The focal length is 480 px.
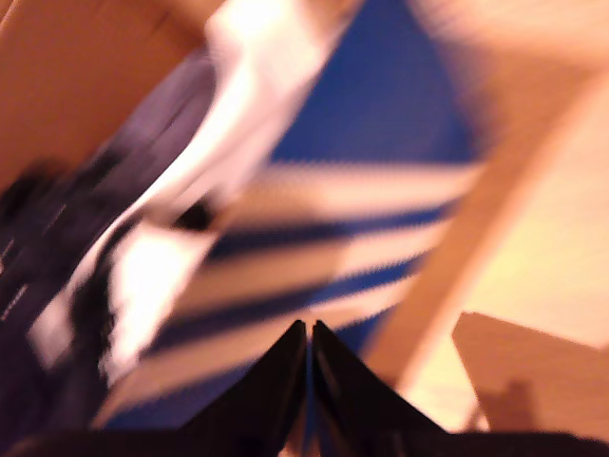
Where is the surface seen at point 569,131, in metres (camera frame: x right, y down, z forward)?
(0.106, -0.039, 0.195)

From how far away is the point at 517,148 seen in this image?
204 millimetres

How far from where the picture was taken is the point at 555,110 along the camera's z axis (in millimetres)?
201

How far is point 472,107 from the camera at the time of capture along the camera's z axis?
219mm

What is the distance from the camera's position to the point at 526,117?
0.206m

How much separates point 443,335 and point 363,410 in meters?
0.122

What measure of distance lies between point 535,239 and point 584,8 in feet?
0.340

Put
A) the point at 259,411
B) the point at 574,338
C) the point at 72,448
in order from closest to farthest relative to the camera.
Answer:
the point at 72,448
the point at 259,411
the point at 574,338

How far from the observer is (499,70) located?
219 millimetres

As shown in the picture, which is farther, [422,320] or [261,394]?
[422,320]

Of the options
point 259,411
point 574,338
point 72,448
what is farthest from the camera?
point 574,338

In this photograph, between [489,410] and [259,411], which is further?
[489,410]

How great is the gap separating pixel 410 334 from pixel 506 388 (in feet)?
0.135

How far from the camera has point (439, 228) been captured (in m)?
0.211

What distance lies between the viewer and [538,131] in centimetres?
20.2

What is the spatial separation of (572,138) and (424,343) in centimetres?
10.1

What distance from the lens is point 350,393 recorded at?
90 mm

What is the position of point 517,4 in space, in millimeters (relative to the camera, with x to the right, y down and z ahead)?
(98, -103, 224)

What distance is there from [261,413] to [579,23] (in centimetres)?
21.2

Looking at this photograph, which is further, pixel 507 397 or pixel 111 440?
pixel 507 397

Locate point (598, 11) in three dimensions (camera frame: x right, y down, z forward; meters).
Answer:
(0.124, -0.092, 0.203)

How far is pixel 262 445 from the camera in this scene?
70mm

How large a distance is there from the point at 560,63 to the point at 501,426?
15.0 cm
